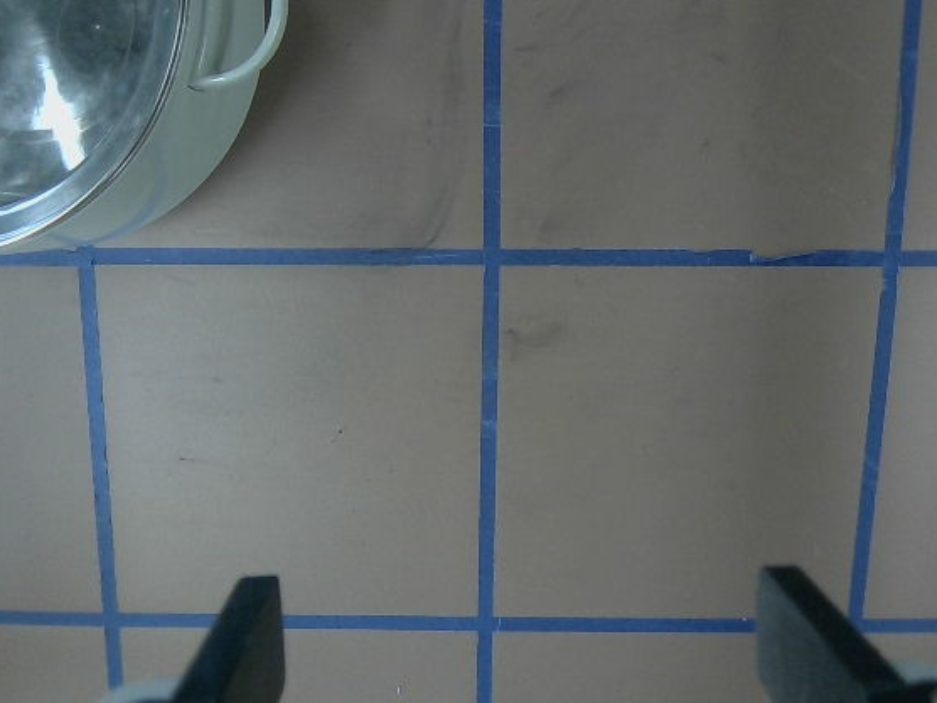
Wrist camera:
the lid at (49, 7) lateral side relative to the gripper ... left
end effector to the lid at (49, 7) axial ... 24cm
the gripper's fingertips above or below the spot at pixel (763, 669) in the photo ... above
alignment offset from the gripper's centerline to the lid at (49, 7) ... 21cm left; 18cm up
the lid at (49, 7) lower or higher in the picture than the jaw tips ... higher
